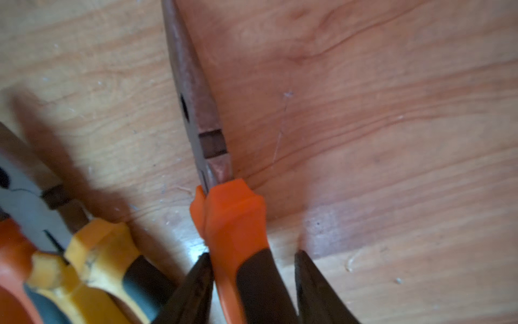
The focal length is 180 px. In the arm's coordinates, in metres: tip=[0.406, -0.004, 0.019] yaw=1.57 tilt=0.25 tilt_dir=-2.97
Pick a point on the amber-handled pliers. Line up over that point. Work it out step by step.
Amber-handled pliers: at (254, 299)
Spot straight below the gripper: (255, 255)
Gap right in the image ≈ 0.001 m
Gap up in the image ≈ 0.014 m (as if seen from straight overhead; perspective puts the point's pixel below the landing spot)
Image right, in the arm's axes = (cos(yaw), sin(yaw)) = (cos(1.57), sin(1.57)) = (0.001, 1.000)
Image up, in the arm's axes = (-sin(yaw), cos(yaw)) = (-1.000, 0.001)
Move = gap right × image right + gap up × image up = 0.001 × (0.001, 1.000) + 0.014 × (-1.000, 0.001) = (-0.014, 0.001) m
New position = tip + move = (0.406, -0.004) + (-0.014, 0.001) = (0.392, -0.003) m
Length of the move = √((-0.014)² + 0.001²) = 0.014 m
Lined up before moving (within 0.02 m)? 0.014 < 0.02, so yes
